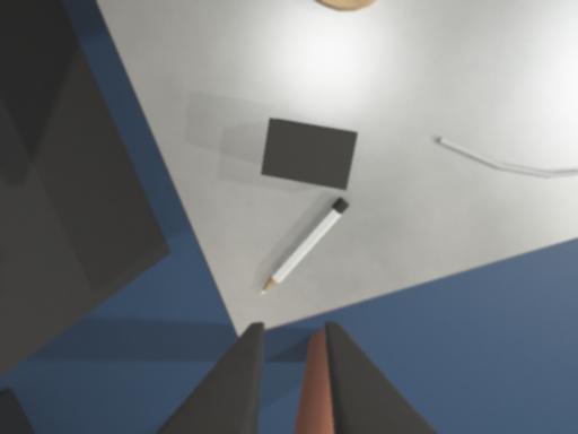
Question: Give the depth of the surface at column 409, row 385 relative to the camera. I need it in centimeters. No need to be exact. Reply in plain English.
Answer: About 101 cm.

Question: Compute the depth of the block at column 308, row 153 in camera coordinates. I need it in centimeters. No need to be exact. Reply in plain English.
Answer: The depth is 26 cm.

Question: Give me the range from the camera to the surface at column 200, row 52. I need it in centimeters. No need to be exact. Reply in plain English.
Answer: The depth is 29 cm.

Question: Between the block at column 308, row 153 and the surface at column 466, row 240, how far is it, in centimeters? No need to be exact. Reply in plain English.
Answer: Approximately 13 cm.

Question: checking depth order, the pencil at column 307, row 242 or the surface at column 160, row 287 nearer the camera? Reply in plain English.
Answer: Looks like the pencil at column 307, row 242.

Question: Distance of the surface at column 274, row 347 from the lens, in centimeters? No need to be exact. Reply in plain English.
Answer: Roughly 104 cm.

